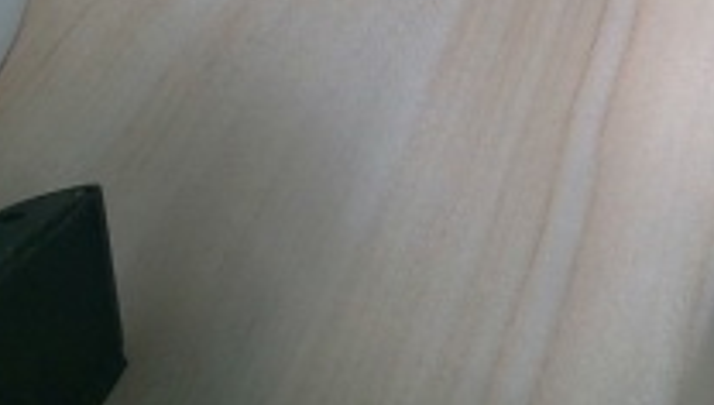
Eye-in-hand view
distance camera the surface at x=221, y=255 0.104 meters
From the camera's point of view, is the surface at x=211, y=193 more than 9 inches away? no
